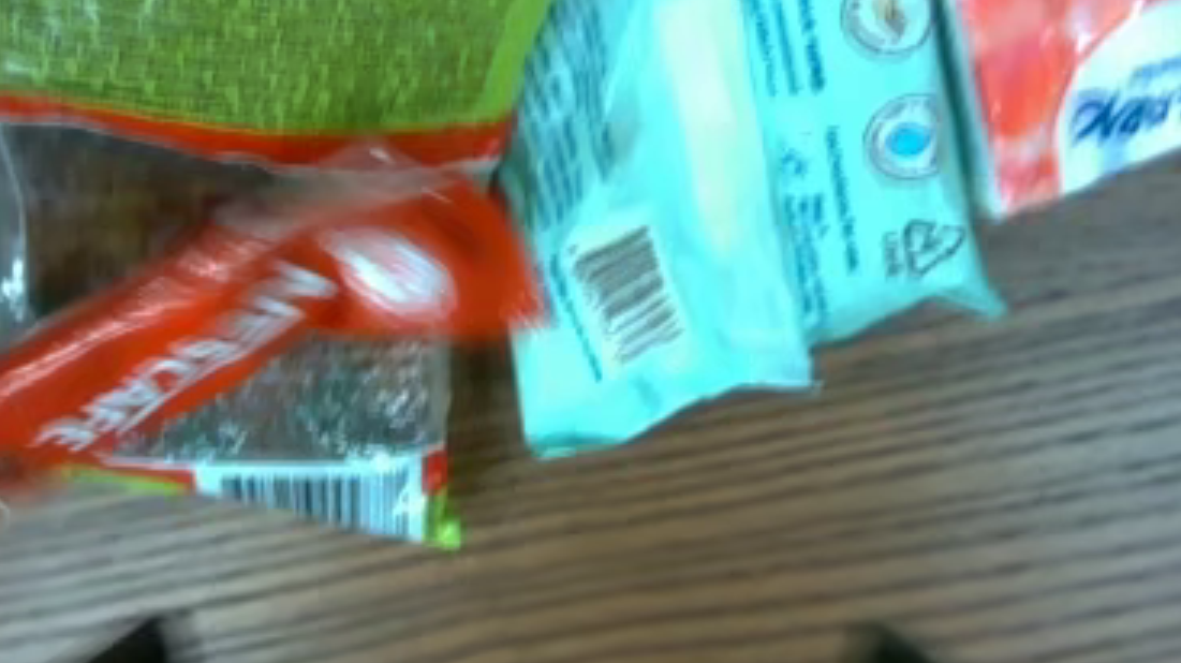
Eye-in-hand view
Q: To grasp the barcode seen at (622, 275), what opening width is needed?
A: 0.013m
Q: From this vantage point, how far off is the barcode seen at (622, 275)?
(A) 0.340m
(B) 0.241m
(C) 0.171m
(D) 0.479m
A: C
